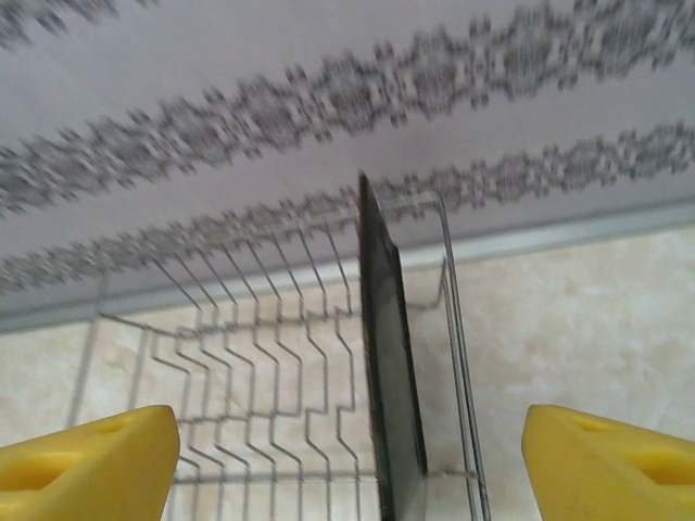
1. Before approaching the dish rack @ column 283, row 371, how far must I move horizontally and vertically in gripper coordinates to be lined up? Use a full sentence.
To line the gripper up with the dish rack @ column 283, row 371 in its own frame, it should move 6.6 cm left and 22.1 cm down.
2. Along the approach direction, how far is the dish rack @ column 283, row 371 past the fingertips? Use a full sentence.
The axial distance from the jaws to the dish rack @ column 283, row 371 is 28.4 cm.
